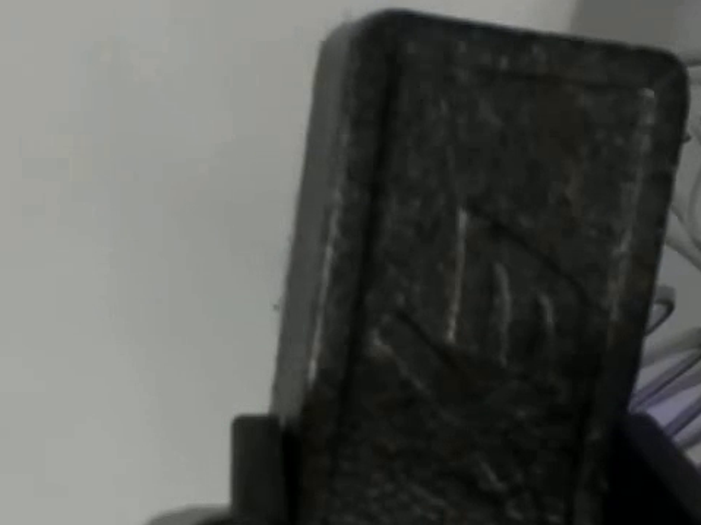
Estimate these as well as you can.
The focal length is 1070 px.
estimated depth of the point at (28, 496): 276mm.
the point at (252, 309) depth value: 265mm.
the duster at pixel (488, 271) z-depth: 152mm.
